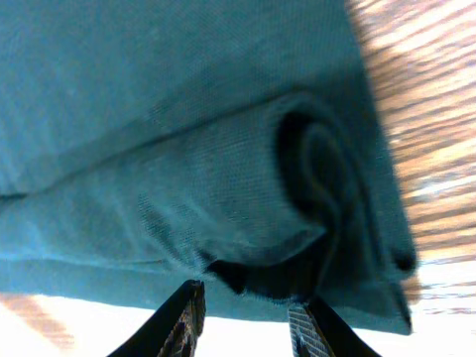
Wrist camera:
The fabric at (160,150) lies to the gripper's left.
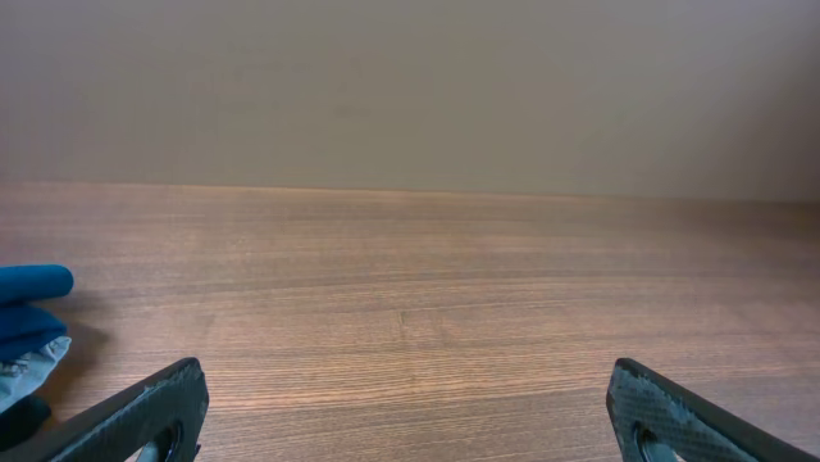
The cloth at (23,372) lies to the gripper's left.
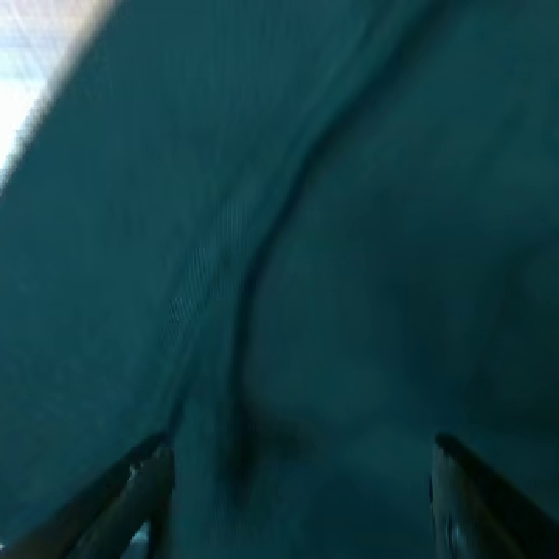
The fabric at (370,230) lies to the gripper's right.
